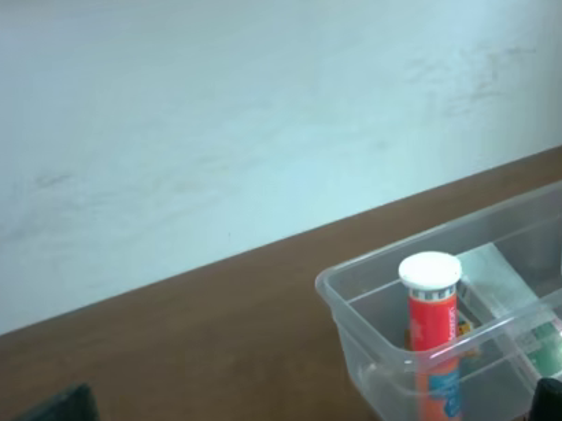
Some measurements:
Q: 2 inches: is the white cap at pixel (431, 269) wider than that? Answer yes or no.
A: No
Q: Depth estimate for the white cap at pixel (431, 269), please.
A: 0.249 meters
